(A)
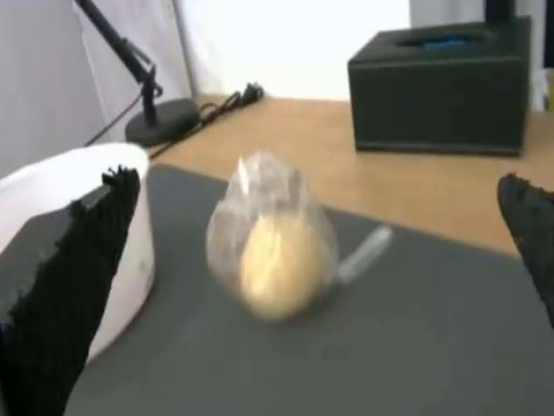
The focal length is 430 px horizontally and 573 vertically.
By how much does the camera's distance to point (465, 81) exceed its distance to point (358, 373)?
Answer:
15 centimetres
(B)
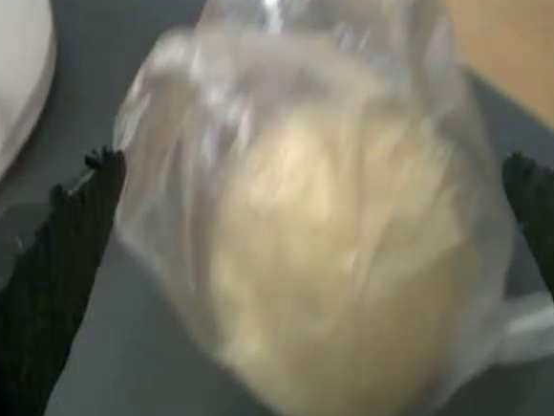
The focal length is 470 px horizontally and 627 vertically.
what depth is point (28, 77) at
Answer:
19 centimetres
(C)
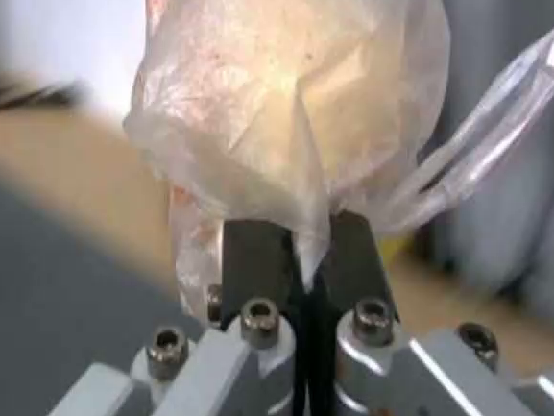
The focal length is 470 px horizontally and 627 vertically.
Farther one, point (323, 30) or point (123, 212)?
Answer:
point (123, 212)
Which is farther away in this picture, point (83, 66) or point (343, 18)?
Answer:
point (83, 66)
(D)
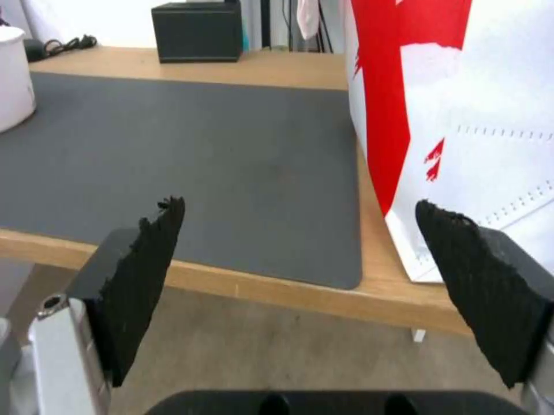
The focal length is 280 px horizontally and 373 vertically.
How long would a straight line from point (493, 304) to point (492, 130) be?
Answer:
15 centimetres
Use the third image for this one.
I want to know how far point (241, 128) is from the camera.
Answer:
12 centimetres
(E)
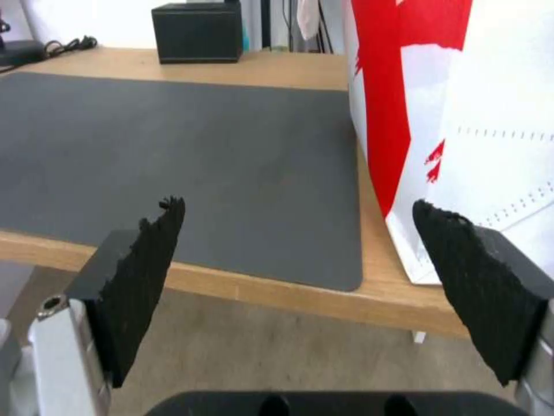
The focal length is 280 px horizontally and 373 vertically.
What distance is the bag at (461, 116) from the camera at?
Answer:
18 centimetres
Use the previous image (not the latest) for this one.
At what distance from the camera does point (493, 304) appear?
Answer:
8 centimetres
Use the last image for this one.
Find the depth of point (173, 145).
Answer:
41 centimetres
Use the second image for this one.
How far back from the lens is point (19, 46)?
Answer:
18 centimetres
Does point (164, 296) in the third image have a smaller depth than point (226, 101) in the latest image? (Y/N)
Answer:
Y
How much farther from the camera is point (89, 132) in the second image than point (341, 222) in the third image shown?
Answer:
7 centimetres
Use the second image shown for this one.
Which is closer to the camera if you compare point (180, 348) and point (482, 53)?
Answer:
point (180, 348)
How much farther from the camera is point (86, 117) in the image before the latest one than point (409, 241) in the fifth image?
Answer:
24 centimetres
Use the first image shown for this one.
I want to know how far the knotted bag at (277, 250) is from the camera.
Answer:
33 centimetres
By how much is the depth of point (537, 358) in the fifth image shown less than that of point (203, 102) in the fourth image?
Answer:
45 centimetres
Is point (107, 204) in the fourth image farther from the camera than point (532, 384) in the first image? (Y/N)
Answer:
Y
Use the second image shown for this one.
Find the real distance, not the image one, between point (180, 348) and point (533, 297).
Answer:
11 centimetres
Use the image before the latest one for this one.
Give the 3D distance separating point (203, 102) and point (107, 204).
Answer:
26 centimetres
